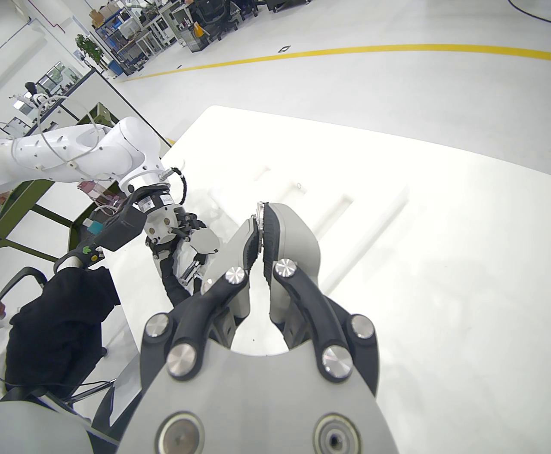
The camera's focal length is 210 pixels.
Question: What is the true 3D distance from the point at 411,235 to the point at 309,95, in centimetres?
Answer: 156.0 cm

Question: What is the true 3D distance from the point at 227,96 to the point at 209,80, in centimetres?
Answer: 73.7 cm

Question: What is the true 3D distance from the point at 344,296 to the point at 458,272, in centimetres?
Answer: 14.0 cm

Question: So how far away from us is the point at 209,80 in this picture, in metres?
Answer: 2.549 m

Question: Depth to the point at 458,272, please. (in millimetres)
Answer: 231 mm

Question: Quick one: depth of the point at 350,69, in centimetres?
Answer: 144.4 cm

